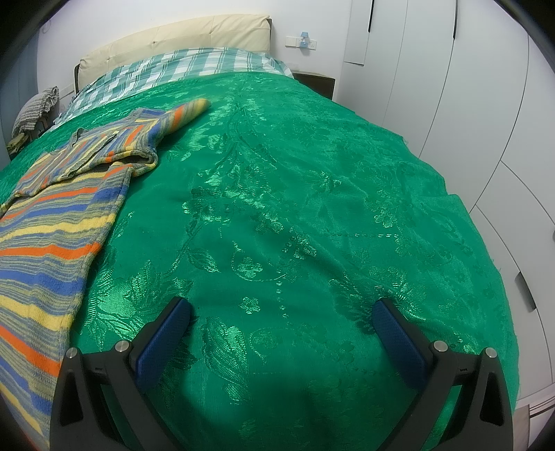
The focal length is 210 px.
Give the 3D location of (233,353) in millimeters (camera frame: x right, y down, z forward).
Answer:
(-20, 48, 78)

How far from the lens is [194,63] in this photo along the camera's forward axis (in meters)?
0.854

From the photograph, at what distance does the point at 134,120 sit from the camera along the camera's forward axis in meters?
0.250

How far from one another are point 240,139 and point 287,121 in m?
0.065

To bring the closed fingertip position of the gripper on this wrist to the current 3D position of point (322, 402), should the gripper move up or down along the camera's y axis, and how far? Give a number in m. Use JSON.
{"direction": "down", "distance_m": 0.031}

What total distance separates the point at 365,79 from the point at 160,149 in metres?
1.487

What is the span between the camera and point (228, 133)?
190mm

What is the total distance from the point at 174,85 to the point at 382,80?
110.5 centimetres

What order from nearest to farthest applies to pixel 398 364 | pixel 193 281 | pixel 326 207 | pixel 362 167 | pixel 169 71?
pixel 398 364 → pixel 193 281 → pixel 326 207 → pixel 362 167 → pixel 169 71

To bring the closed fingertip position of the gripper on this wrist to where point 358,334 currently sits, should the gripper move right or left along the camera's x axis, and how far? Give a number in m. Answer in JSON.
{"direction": "right", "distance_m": 0.034}

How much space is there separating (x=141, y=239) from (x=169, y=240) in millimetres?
20

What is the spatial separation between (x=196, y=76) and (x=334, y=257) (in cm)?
108.5

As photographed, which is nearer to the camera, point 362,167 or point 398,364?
point 398,364

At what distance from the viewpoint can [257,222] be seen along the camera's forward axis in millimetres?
119

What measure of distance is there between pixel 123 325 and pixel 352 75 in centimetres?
178.9

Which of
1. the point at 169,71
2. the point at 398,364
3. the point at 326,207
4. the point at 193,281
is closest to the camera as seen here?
the point at 398,364

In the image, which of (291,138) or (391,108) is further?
(391,108)

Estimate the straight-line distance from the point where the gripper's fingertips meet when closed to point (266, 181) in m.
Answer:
0.076

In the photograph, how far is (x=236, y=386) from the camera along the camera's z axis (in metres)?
0.069

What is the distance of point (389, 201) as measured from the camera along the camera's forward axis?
137 mm

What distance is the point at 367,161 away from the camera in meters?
0.167

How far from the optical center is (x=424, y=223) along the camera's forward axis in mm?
126

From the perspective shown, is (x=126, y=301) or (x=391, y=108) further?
(x=391, y=108)

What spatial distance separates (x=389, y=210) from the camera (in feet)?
0.431

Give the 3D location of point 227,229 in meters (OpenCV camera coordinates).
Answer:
(-0.030, -0.005, 0.116)

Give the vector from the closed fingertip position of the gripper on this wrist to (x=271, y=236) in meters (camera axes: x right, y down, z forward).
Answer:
(-0.006, -0.037, -0.015)

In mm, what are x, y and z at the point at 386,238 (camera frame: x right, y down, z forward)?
(63, 0, 117)
